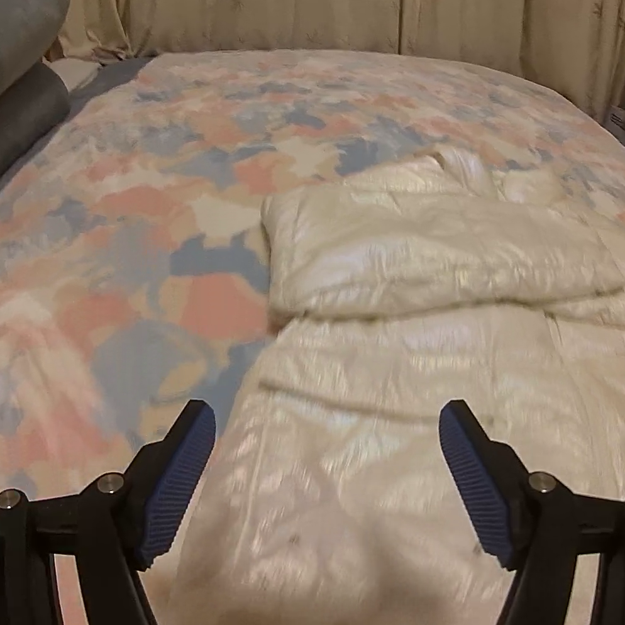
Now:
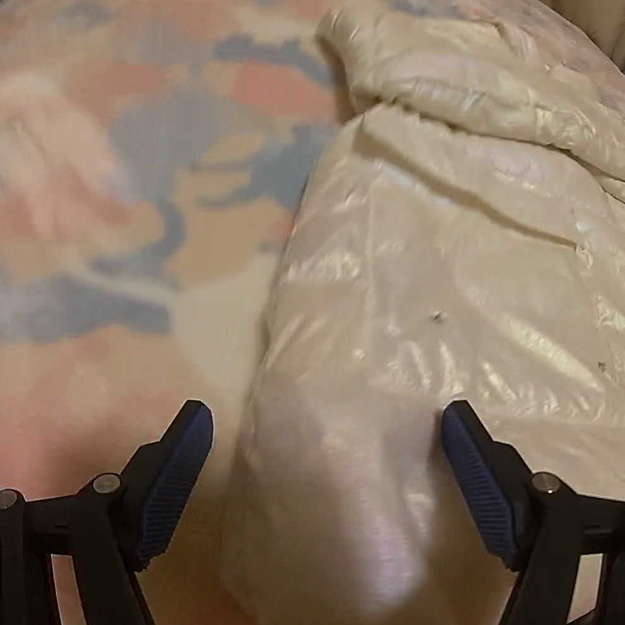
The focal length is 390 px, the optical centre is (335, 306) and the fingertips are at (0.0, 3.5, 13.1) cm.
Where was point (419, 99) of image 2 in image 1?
[325, 309]
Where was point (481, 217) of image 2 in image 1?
[379, 422]
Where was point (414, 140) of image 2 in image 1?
[309, 367]
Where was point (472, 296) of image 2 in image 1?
[350, 509]
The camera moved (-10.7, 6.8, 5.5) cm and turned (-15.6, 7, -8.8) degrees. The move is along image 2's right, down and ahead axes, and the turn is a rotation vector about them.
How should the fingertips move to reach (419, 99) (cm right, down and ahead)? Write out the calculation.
Same point in image 1: (325, 309)
Lens distortion: too large to triangulate
Estimated depth ≈ 26.6 cm
Right of the camera ≈ 6.5 cm
Down from the camera ≈ -16.0 cm
Offset = (right, down, depth) − fingertips = (6.5, -16.0, 26.6) − (0.0, 3.5, 13.1) = (6.5, -19.5, 13.5) cm
Between the fingers? no
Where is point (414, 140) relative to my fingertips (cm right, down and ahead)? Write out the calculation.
Same point in image 1: (309, 367)
Lens distortion: significant, but it mostly cancels in the depth
With the camera's turn undone = (309, 367) rotated by (15.6, -7, 8.8) degrees = (260, 252)
Parallax in x = 260 − 414 = -154 px
Pixels from centre = 260 − 335 = -75 px
Depth = (focal length × move right − pixels from centre × move ahead) ÷ parallax = (390 × (-10.7) − (-75) × 5.5) ÷ (-154) = (-4173 − (-412.5)) ÷ (-154) = -3760.5 ÷ (-154) = 24.4 cm
Right of the camera ≈ 5.4 cm
Down from the camera ≈ -11.3 cm
Offset = (right, down, depth) − fingertips = (5.4, -11.3, 24.4) − (0.0, 3.5, 13.1) = (5.4, -14.8, 11.3) cm
Between the fingers? no
